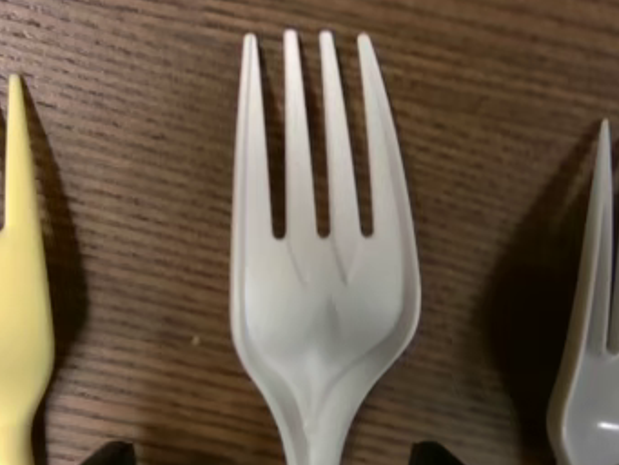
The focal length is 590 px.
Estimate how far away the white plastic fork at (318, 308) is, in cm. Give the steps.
Physical size ≈ 3.0 cm
Opposite edges: (231, 308), (418, 308)
Size in the image = 418 - 231 = 187 px
Depth = focal length · physical size / size in the image = 590 · 3.0 / 187 = 9.5 cm
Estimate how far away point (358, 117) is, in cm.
9.6
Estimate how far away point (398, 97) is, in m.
0.10
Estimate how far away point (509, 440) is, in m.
0.11
